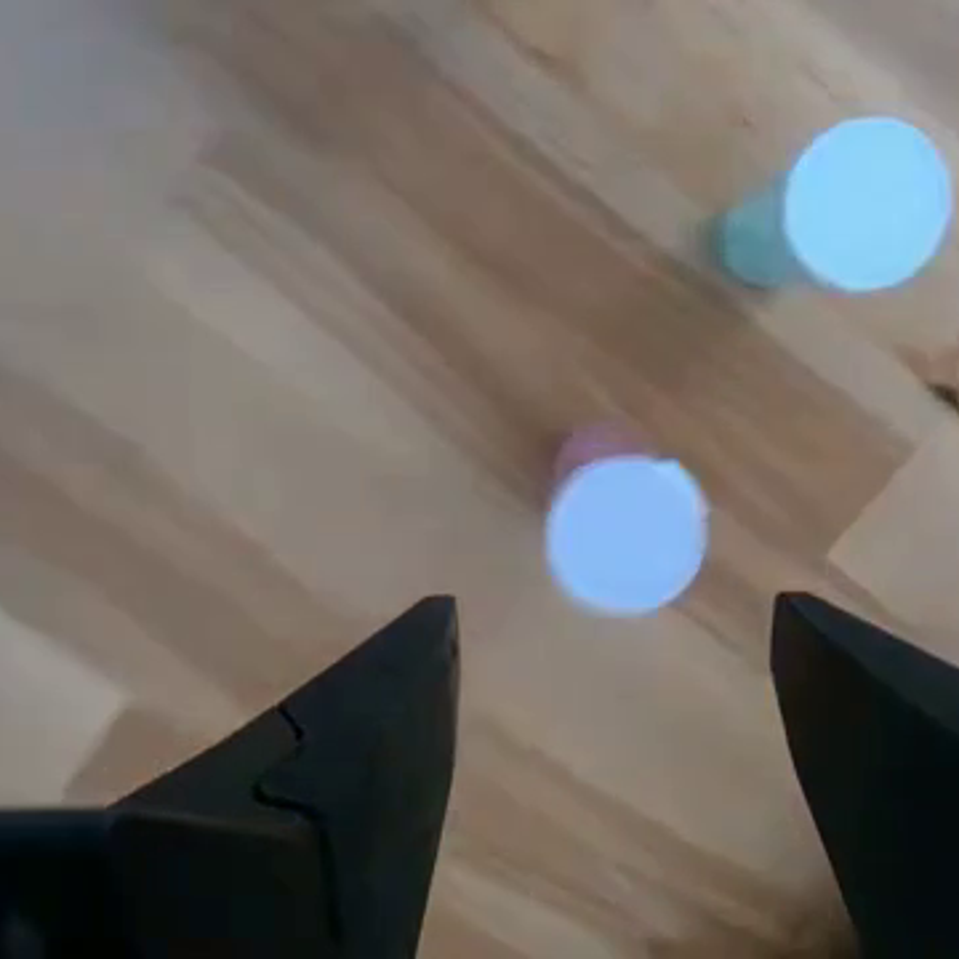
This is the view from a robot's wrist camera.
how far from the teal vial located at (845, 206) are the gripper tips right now 75 mm
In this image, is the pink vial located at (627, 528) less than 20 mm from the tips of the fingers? no
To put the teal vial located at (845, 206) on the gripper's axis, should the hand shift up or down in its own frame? up
